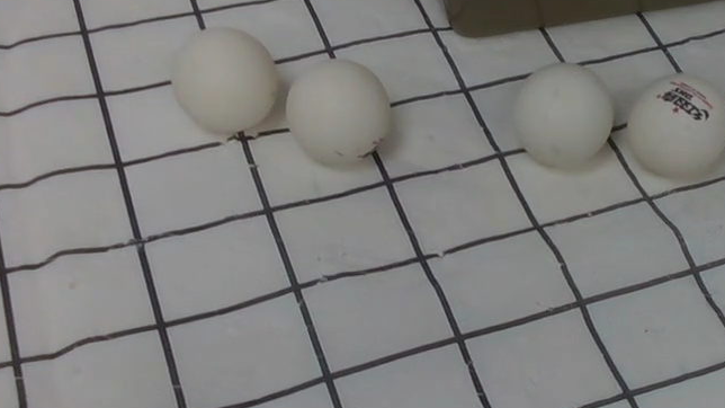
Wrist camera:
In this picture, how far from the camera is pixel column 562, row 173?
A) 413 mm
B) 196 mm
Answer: A
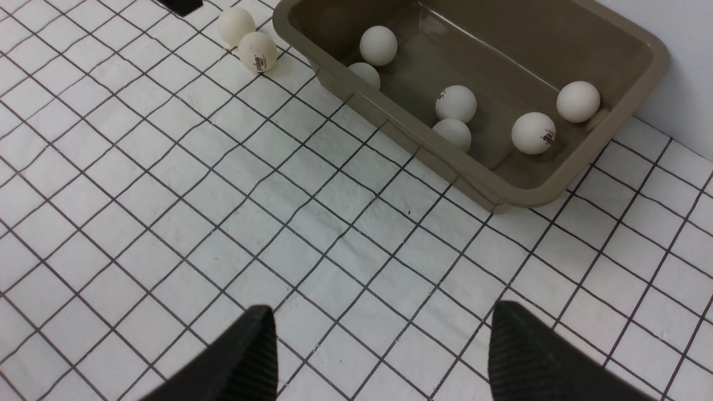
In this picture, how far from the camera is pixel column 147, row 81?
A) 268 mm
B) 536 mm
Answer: B
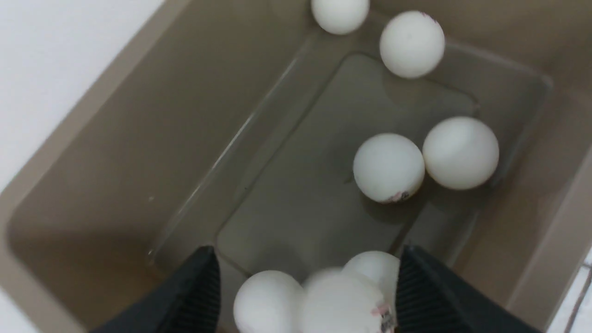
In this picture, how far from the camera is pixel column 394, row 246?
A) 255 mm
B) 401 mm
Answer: A
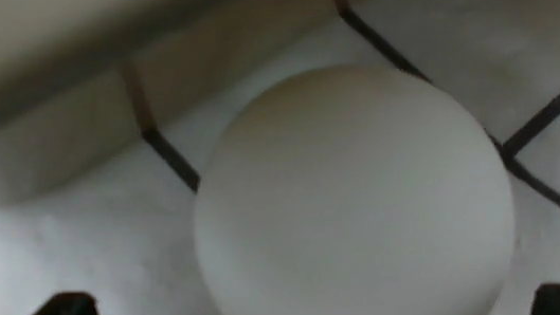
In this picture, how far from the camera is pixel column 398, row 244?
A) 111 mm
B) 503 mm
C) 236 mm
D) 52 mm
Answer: A
